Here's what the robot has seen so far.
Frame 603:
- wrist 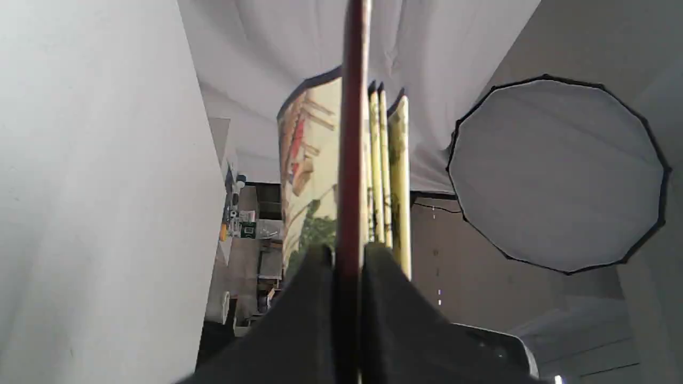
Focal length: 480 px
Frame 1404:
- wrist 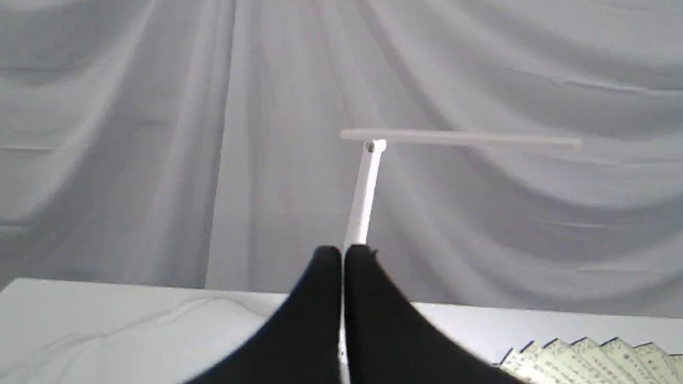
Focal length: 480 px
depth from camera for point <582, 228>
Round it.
About 6 ft from the camera.
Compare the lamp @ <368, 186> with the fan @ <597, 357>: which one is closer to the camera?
The lamp.
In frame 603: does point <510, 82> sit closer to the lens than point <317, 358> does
no
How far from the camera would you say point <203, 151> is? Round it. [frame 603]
Close to 2 ft.
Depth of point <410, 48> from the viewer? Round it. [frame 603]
Looks like 6 ft.
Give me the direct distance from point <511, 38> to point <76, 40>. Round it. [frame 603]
Approximately 6 ft.
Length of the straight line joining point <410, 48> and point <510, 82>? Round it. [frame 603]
I'd say 5 ft.
